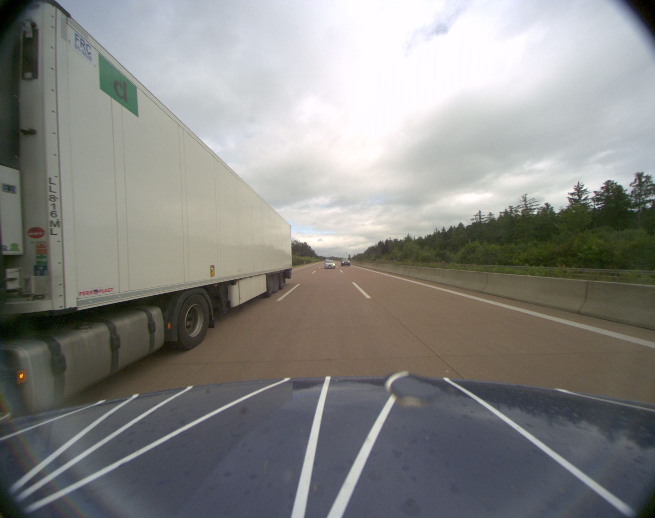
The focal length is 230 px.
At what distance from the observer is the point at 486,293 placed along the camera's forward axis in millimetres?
8971

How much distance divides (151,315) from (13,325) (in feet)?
6.27

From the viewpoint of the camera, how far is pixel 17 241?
6.07ft

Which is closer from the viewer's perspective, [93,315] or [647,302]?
[93,315]

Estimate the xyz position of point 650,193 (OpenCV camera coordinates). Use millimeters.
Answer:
(85464, -18070, 61088)

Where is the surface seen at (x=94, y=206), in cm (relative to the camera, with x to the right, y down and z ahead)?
(-249, -59, 245)

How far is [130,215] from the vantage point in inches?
113

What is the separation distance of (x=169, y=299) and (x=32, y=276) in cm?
164

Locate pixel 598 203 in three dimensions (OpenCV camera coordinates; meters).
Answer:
(81.71, -17.53, 69.71)

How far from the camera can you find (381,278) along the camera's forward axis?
17.9 m

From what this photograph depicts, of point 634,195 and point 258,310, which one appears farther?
point 634,195

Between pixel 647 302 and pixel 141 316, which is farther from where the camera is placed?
pixel 647 302

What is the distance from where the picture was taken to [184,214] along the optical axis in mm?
3976

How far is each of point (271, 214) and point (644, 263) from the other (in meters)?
49.4

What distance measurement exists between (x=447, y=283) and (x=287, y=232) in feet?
31.2

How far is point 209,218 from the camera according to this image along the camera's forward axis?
15.8 feet

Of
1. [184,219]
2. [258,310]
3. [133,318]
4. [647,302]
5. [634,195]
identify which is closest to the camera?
[133,318]

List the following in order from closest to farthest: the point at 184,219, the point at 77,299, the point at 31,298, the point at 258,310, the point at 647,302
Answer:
the point at 31,298, the point at 77,299, the point at 184,219, the point at 647,302, the point at 258,310

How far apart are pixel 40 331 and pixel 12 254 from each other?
0.74 m

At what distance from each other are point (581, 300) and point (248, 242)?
8963 millimetres

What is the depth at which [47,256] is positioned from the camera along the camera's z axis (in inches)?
88.0

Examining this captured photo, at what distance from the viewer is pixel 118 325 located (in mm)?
2976

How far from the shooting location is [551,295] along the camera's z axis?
650 centimetres
